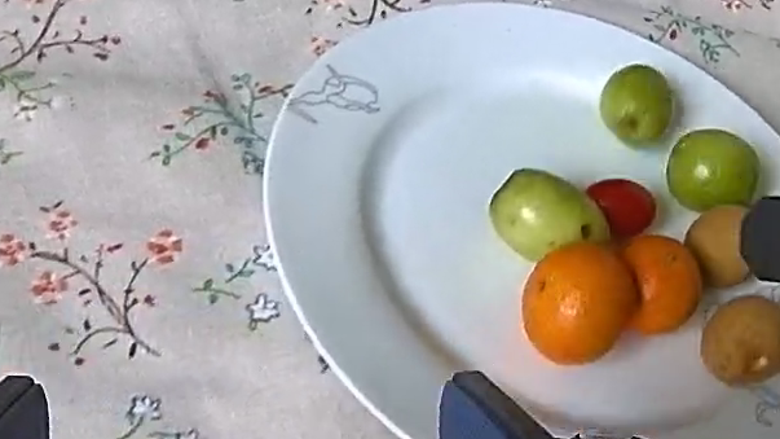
A caption banner slides in from one edge of the photo. From which edge, top or bottom, must it come to cover the red tomato at (x=629, y=205) before the orange at (x=578, y=304)?
[A] top [B] bottom
=> [A] top
Does the red tomato at (x=629, y=205) appear somewhere other than right of the photo's centre?
[A] no [B] yes
=> [A] no
If a hook dragged the green fruit at (x=536, y=210) horizontally until it reached the nearer side edge of the picture, would it move right or left?
[A] right [B] left
=> [A] right
